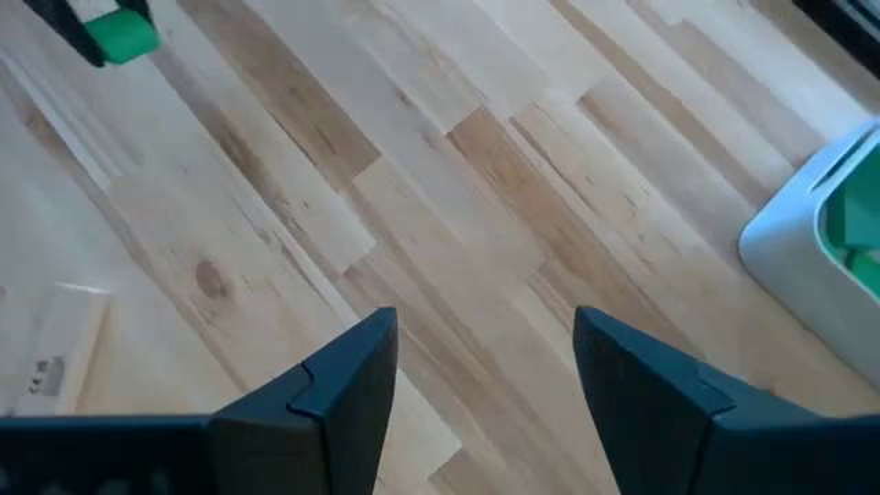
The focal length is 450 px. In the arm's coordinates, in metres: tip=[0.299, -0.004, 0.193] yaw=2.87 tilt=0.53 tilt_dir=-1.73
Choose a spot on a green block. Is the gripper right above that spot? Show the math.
Green block: pixel (120, 29)
Where the gripper would land: (483, 324)
Gap right in the image ≈ -0.214 m
Gap up in the image ≈ 0.174 m
Image right, in the arm's axes = (cos(yaw), sin(yaw)) = (cos(2.87), sin(2.87)) = (-0.963, 0.268)
Image up, in the arm's axes = (-sin(yaw), cos(yaw)) = (-0.268, -0.963)
Move = gap right * image right + gap up * image up = -0.214 * (-0.963, 0.268) + 0.174 * (-0.268, -0.963) = (0.159, -0.225) m
New position = tip + move = (0.299, -0.004) + (0.159, -0.225) = (0.458, -0.229) m
Distance to move = sqrt(0.159^2 + (-0.225)^2) = 0.276 m
Lined up (within 0.02 m)? 0.276 >= 0.02, so no
